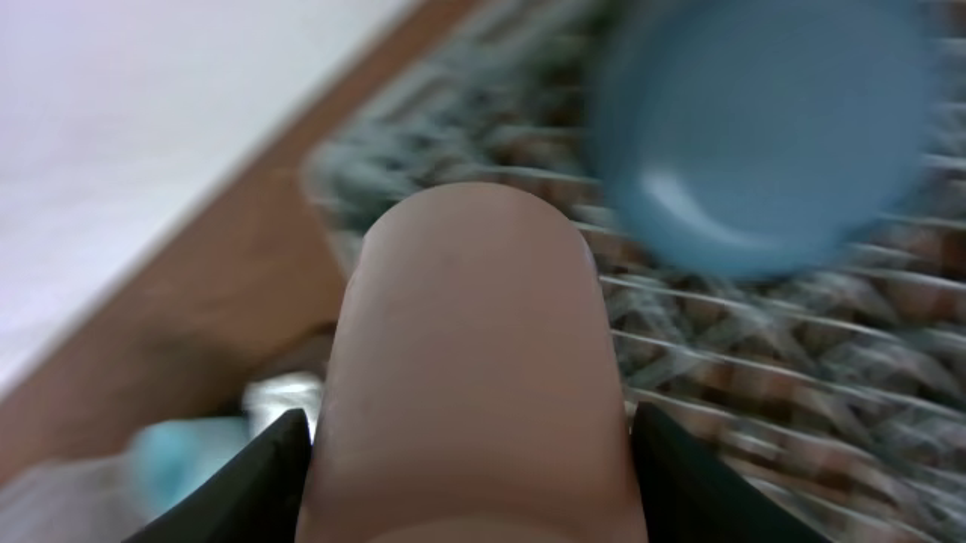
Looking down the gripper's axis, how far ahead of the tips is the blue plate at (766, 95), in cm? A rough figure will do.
19 cm.
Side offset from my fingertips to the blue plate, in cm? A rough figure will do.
15 cm right.
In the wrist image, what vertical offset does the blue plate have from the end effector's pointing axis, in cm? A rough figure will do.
5 cm up.
